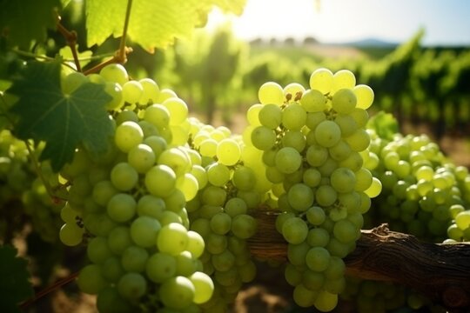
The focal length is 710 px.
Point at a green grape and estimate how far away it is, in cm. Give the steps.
Pixel: (177, 292)
Endpoints: (159, 295), (195, 290)
Span in pixels = √((195 - 159)² + (295 - 290)²) = 36 px
True span ≈ 1.8 cm
Distance from the camera = focal length · true span / span in pixels = 710 · 1.8 / 36 = 35.5 cm
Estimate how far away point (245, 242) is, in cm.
44.4
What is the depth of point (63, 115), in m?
0.374
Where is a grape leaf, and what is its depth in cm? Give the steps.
Pixel: (60, 113)
Endpoints: (16, 78), (104, 149)
Span in pixels = √((104 - 16)² + (149 - 78)²) = 113 px
True span ≈ 6.0 cm
Distance from the camera = focal length · true span / span in pixels = 710 · 6.0 / 113 = 37.7 cm
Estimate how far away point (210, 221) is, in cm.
43.0
